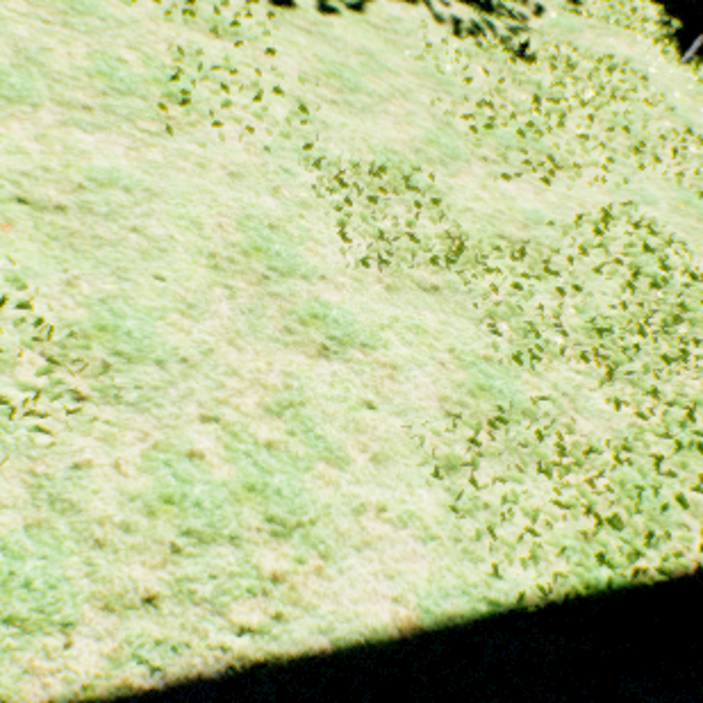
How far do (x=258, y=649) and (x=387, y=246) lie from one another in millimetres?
3432

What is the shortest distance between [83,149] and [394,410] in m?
3.05

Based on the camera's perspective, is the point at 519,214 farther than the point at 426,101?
No

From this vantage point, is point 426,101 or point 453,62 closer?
point 426,101

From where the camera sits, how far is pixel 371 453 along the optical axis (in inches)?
180

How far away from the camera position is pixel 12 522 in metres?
3.55

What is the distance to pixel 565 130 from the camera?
28.0 feet

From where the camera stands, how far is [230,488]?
13.4 feet

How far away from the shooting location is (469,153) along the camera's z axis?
7463 mm

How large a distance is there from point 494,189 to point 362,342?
2.85m

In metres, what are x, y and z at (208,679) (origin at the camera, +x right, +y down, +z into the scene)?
(-0.66, 1.52, 3.41)

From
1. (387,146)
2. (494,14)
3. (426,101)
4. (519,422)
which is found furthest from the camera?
(494,14)

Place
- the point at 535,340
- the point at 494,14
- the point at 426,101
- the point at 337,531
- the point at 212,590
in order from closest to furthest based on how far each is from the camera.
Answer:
the point at 212,590
the point at 337,531
the point at 535,340
the point at 426,101
the point at 494,14

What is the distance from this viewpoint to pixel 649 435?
18.4 ft

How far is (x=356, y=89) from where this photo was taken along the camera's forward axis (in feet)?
24.6

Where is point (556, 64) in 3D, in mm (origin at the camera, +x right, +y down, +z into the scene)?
(2800, -3916, 9865)

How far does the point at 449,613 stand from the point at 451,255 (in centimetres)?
311

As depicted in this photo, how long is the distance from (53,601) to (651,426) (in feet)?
14.3

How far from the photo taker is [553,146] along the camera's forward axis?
8.23 meters

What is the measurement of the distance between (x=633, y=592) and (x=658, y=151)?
21.2ft

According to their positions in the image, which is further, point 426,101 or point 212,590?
point 426,101

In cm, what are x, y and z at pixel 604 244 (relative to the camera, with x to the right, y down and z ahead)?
(249, -105, 713)

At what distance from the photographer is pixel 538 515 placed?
464cm
